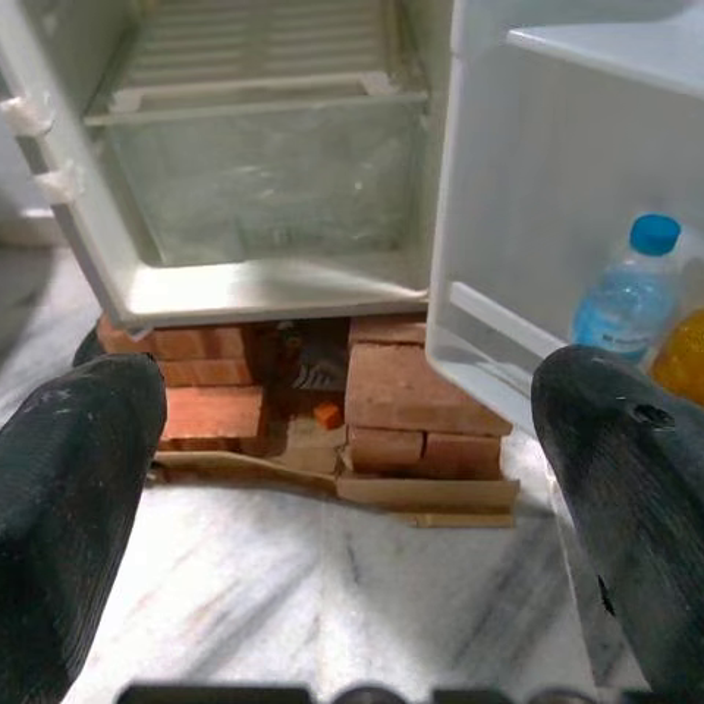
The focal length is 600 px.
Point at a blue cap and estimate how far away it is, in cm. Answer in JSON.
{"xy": [654, 233], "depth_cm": 39.1}
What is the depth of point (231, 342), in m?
0.82
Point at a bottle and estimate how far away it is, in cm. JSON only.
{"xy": [625, 311], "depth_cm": 42.7}
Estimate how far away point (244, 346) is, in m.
0.83
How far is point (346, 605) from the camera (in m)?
0.75
